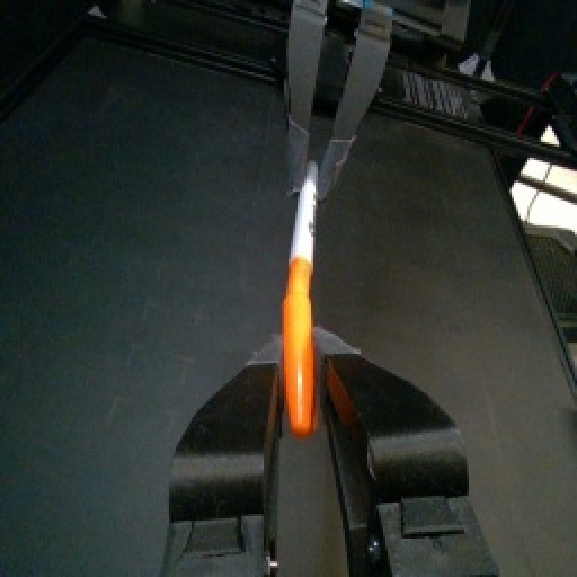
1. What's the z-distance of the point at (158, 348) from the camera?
33.5 cm
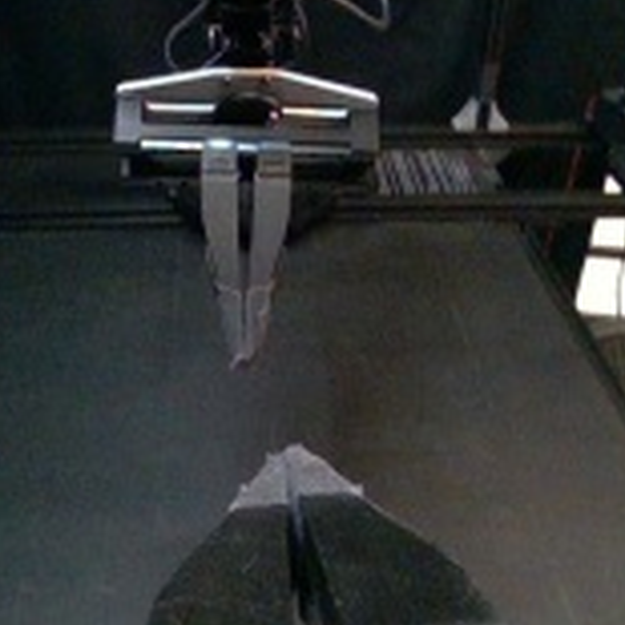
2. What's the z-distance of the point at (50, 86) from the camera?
88.1 cm
